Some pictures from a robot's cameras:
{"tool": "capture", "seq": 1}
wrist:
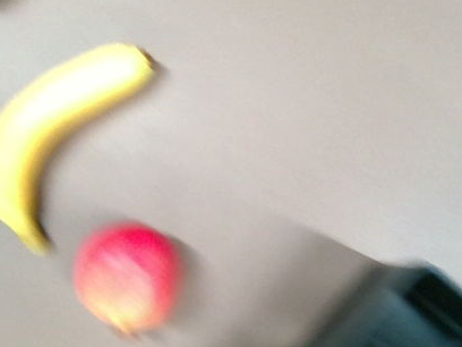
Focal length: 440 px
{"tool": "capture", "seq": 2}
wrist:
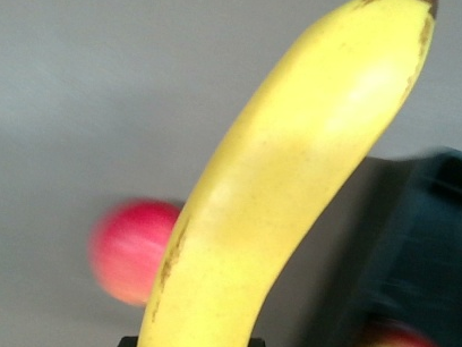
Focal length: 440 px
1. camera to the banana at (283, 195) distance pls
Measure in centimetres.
11.9 cm
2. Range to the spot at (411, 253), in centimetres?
35.6 cm
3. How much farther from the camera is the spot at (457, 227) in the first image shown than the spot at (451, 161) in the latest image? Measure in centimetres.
7.2 cm
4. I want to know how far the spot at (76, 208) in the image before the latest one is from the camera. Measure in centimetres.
37.7 cm
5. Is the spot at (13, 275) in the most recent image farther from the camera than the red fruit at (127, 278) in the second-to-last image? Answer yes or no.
Yes
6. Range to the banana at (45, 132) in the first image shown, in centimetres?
35.0 cm
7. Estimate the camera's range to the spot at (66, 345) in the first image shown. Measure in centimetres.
36.7 cm
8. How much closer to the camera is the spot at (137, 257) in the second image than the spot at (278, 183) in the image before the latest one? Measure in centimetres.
7.8 cm
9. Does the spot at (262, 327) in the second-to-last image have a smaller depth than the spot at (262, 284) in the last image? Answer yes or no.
No
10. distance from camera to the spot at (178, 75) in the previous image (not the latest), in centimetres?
38.0 cm
